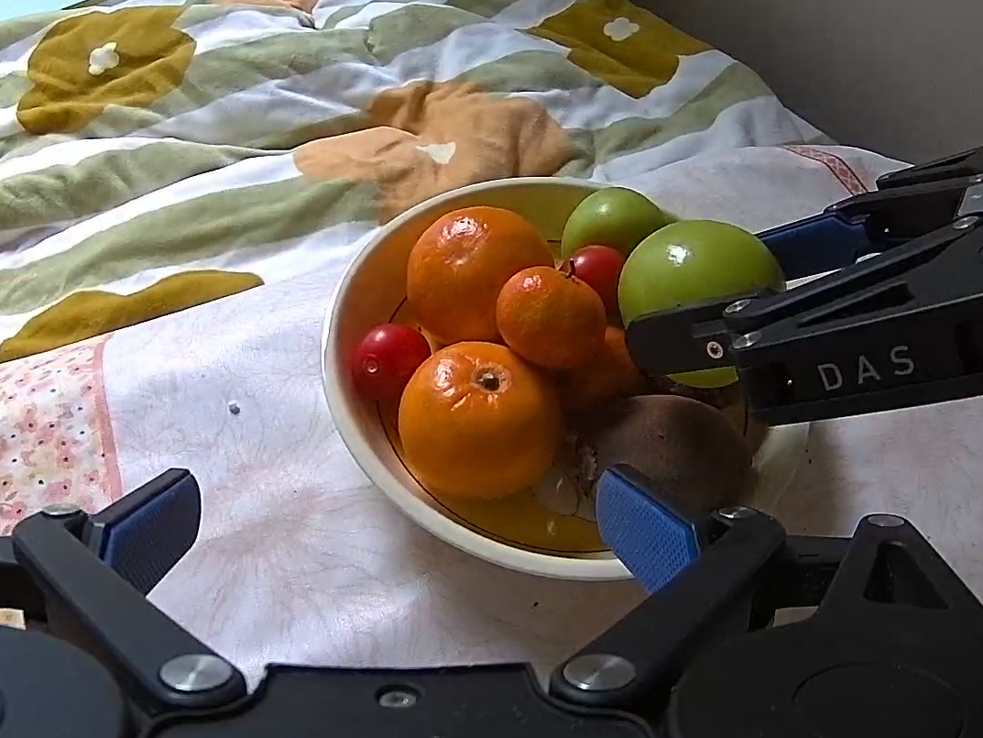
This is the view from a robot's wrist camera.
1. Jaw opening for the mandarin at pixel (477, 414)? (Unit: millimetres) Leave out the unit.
56
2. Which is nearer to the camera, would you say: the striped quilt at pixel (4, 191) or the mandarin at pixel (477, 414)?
mandarin
